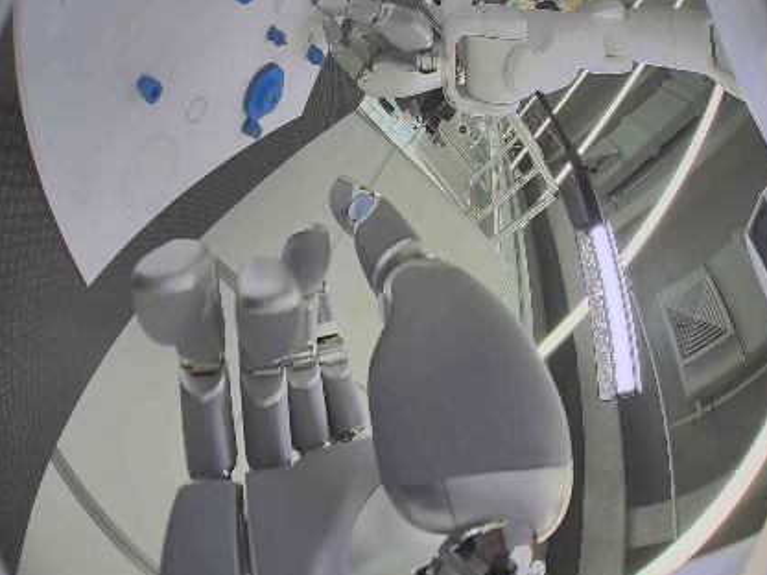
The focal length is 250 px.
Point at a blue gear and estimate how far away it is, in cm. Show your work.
Position in the image: (262, 94)
Endpoints: (245, 131), (277, 66)
Size in pixels = √((277 − 245)² + (131 − 66)²) = 72 px
Real size ≈ 7.7 cm
Distance = focal length × real size / size in pixels = 250 × 7.7 / 72 = 26.7 cm
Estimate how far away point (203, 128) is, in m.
0.206
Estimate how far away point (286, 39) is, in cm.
22.6
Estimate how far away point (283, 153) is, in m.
0.476
